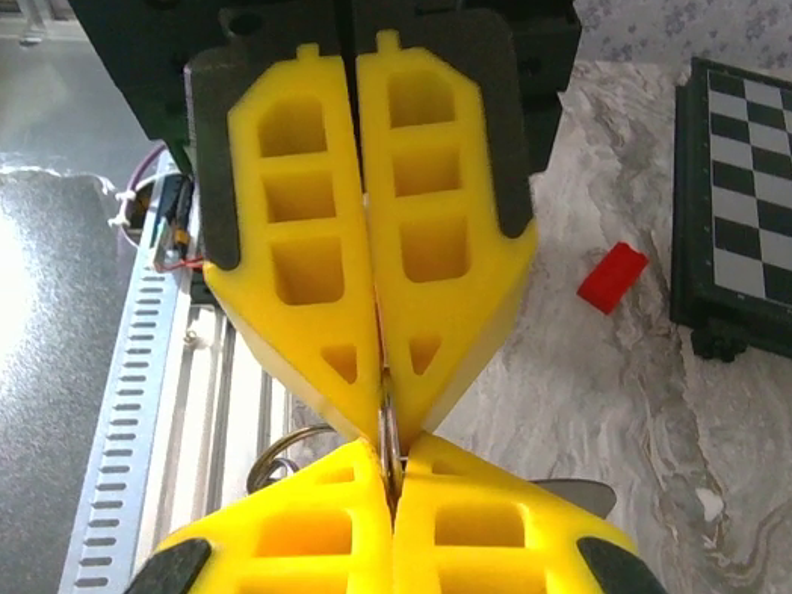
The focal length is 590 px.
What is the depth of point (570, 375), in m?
0.459
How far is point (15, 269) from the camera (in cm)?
47.3
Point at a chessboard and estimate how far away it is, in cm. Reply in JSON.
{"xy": [771, 151], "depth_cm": 58.8}
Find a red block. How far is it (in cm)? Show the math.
Pixel: (620, 268)
Edges: (599, 265), (628, 289)
Span in pixels = √((628 − 599)² + (289 − 265)²) = 38 px
Physical span ≈ 3.1 cm
Distance from the camera = focal length × physical span ÷ span in pixels = 590 × 3.1 ÷ 38 = 48.1 cm
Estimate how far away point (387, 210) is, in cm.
9.1
